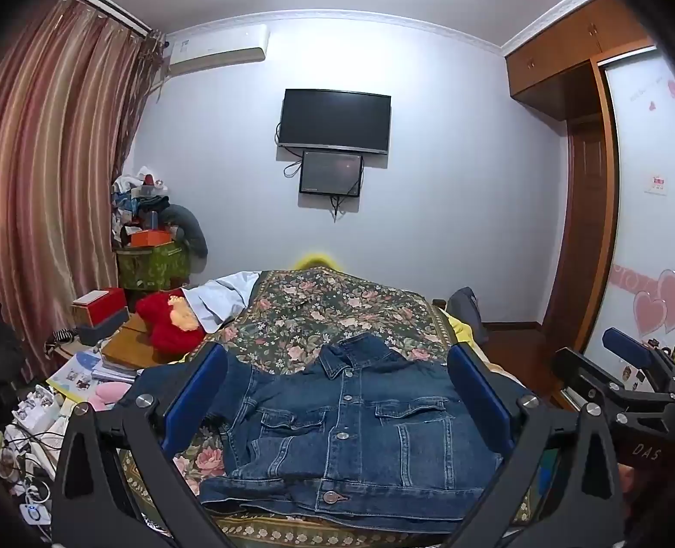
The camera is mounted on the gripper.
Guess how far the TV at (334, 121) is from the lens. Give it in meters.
1.577 meters
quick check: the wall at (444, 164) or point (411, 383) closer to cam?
Point (411, 383)
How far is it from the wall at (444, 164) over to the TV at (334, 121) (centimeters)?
84.1 centimeters
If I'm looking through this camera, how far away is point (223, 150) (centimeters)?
167.1 centimeters
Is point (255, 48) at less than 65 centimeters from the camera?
No
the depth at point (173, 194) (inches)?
68.2 inches
